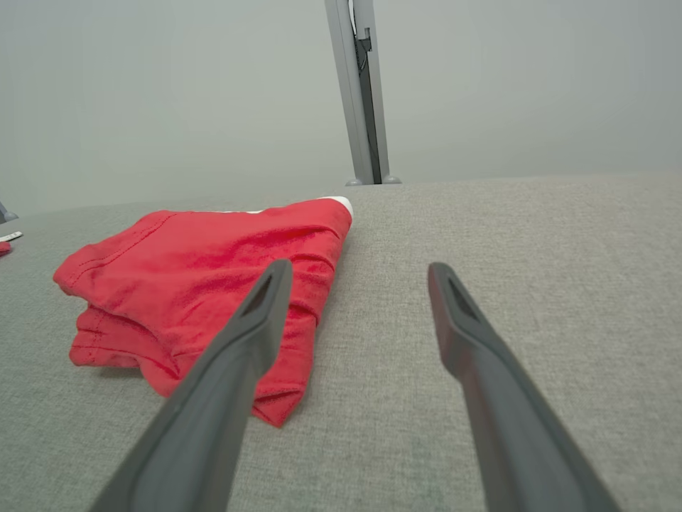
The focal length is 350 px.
Measured from the camera, the spot at (115, 76) is 67.9 cm away.
Measured from the camera, the spot at (464, 257) is 24.2 cm away.
Measured from the camera, the spot at (152, 376) is 17.7 cm away.
